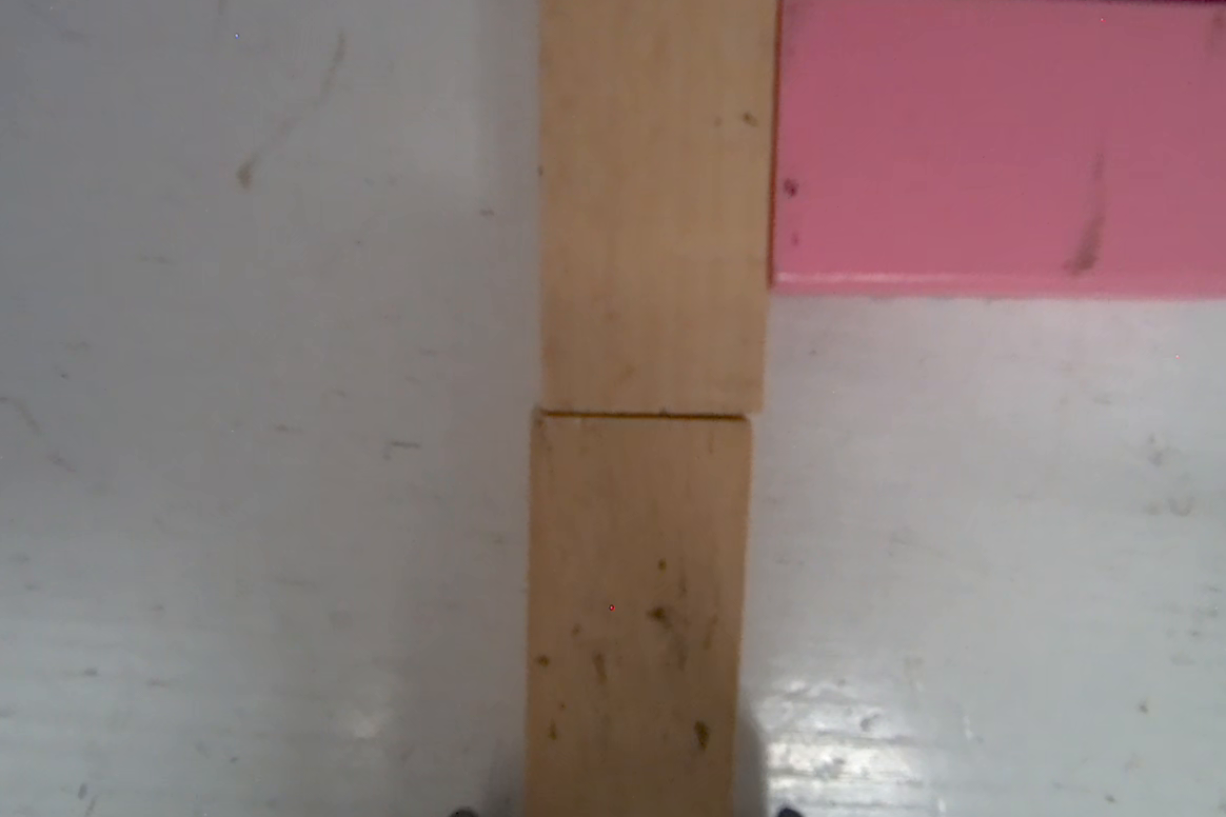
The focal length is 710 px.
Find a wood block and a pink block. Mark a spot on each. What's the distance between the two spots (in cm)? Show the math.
Wood block: at (640, 484), depth ≈ 7.8 cm
Pink block: at (1013, 142), depth ≈ 7.5 cm
Gap in the image plane ≈ 5.2 cm
Depth gap = 7.8 - 7.5 = 0.3 cm
Distance = sqrt(gap in the image plane^2 + depth gap^2) = sqrt(5.2^2 + 0.3^2) = 5.2 cm
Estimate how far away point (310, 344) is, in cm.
8.7
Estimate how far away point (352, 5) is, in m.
0.082
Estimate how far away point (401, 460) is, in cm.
9.0
